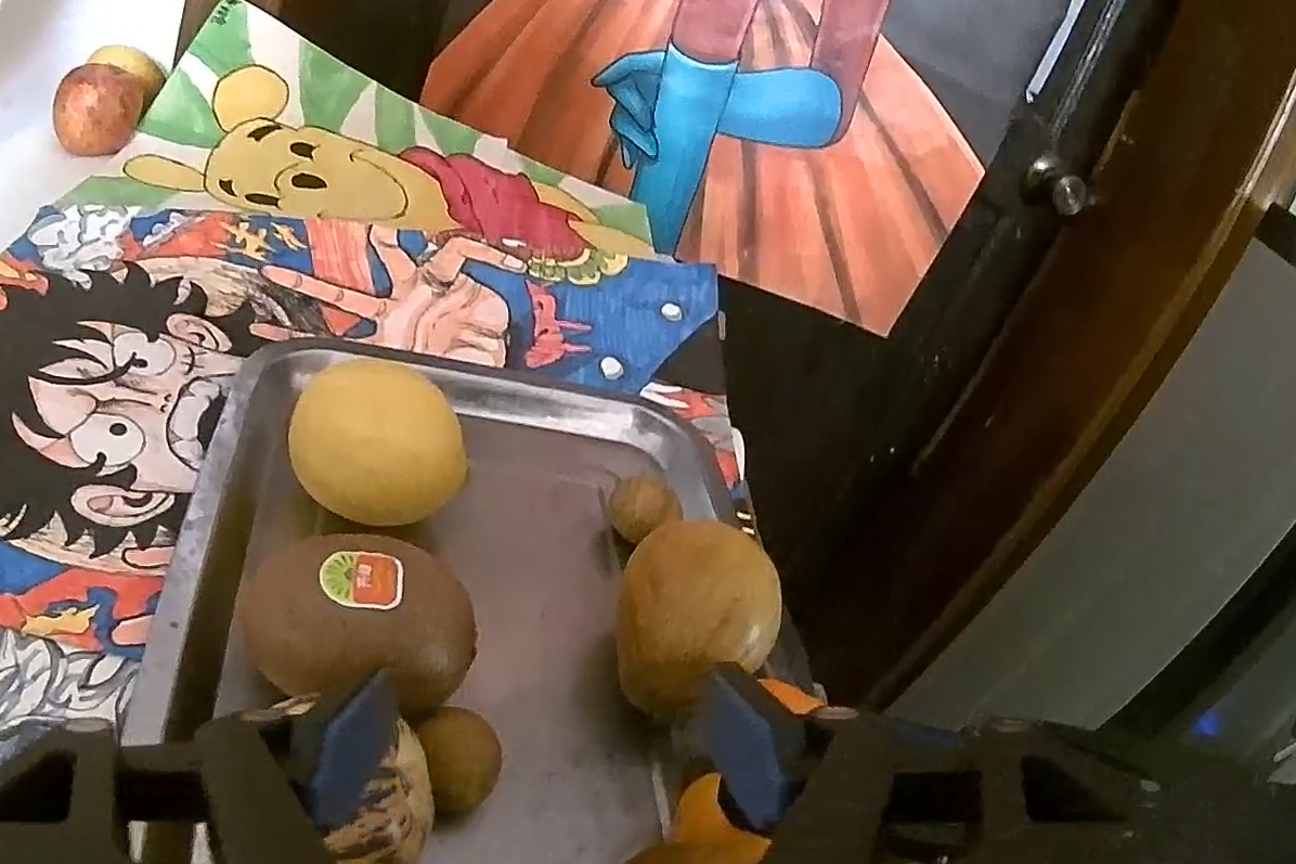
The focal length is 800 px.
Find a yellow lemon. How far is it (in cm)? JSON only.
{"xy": [376, 443], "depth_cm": 25.3}
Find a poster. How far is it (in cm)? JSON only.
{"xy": [759, 2], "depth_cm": 66.4}
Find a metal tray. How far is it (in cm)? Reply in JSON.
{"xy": [542, 425], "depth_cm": 35.3}
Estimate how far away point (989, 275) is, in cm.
83.7
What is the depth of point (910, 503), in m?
0.985
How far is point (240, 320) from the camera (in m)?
0.349
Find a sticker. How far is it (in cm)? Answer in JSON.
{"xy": [364, 580], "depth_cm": 19.8}
